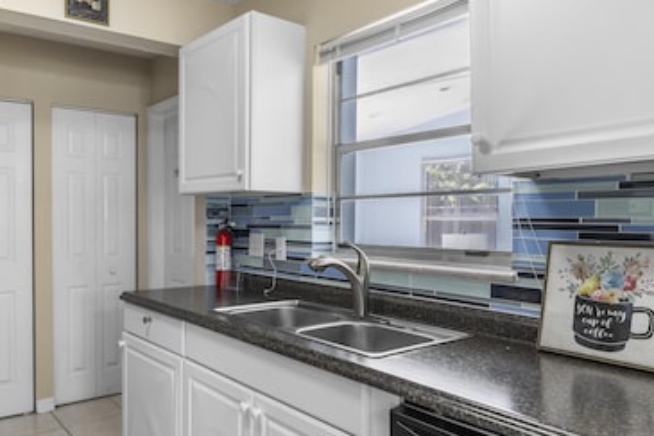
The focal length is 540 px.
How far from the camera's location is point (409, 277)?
82.3 inches

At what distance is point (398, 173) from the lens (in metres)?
2.30

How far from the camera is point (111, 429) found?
2.91 meters

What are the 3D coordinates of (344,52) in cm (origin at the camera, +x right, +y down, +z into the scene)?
(6, -71, 234)

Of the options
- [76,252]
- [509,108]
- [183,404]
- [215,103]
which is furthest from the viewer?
[76,252]

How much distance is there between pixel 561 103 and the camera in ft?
4.36

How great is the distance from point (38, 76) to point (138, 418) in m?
2.16

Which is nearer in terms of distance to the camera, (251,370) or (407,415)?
(407,415)

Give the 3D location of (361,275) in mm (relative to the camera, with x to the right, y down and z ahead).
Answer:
(116, 218, 2093)

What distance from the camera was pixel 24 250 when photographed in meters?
3.03

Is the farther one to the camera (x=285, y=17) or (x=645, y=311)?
(x=285, y=17)

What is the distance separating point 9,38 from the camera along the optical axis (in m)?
2.95

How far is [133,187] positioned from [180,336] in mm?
1832

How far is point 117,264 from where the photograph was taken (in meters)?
3.45

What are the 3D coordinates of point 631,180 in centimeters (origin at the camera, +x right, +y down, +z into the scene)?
(77, -10, 154)

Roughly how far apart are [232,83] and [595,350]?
1.65 m

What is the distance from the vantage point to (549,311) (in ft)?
5.26

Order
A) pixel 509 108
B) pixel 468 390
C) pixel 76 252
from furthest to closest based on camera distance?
pixel 76 252, pixel 509 108, pixel 468 390

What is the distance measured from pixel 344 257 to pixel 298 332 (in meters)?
0.73

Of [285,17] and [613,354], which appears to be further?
[285,17]

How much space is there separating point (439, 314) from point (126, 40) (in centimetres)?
198

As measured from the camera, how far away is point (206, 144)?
8.08 feet

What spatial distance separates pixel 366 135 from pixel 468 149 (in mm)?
506
